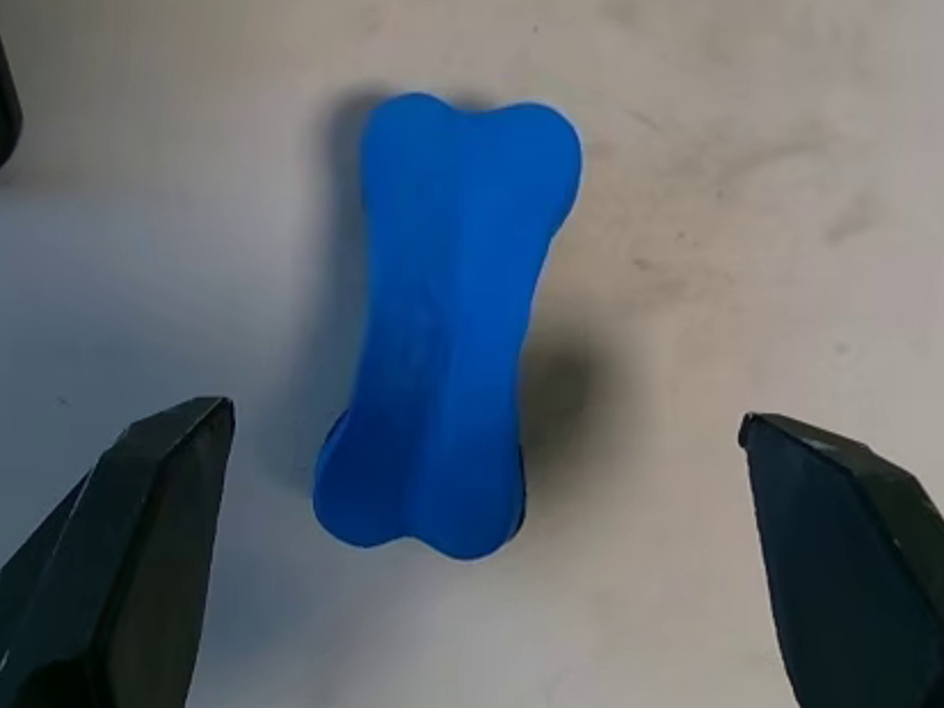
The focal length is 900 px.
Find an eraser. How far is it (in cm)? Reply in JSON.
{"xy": [449, 355], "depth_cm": 13.4}
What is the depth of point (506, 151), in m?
0.132
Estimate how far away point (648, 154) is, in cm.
15.0
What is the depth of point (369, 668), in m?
0.153
